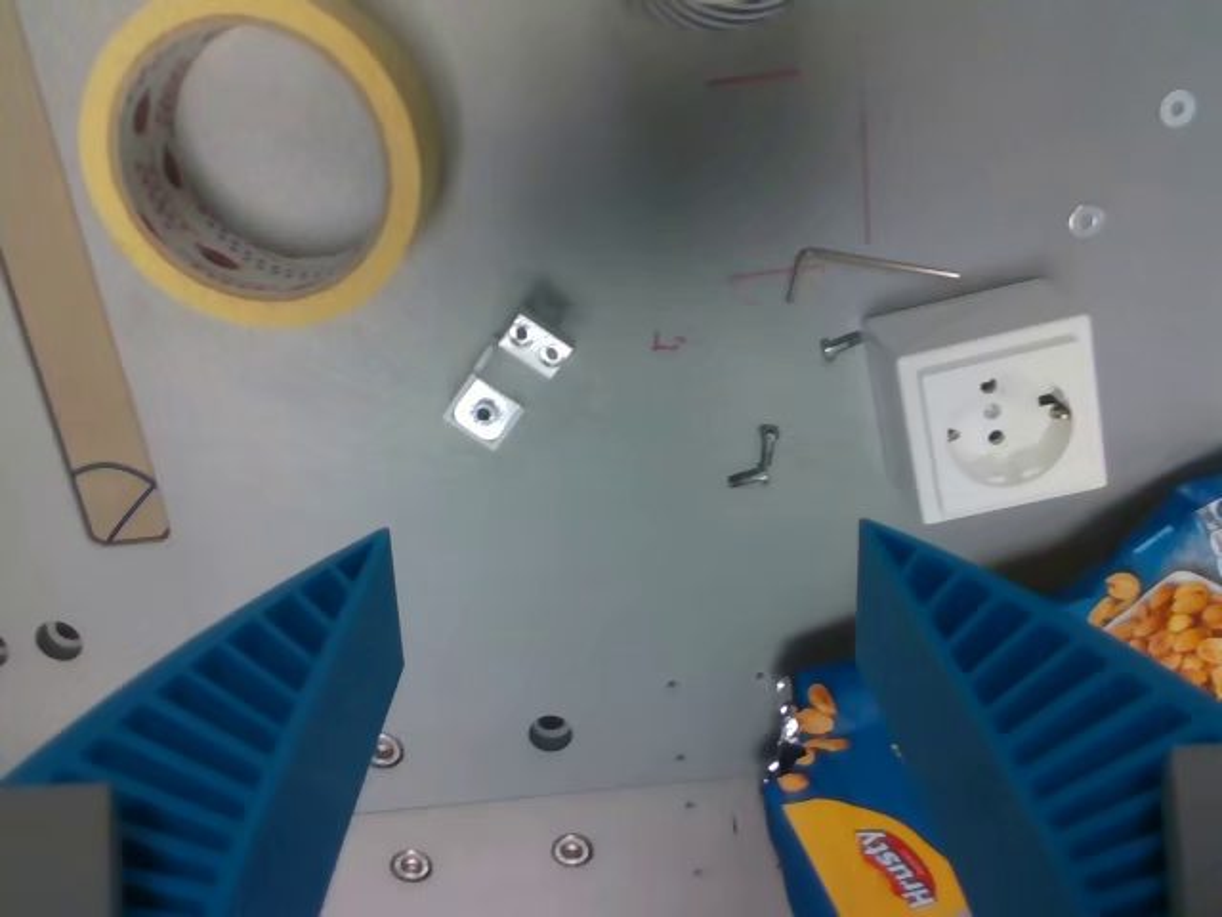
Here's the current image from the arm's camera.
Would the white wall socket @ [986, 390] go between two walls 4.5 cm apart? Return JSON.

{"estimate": false}

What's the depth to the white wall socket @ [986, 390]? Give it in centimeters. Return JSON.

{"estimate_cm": 38.8}

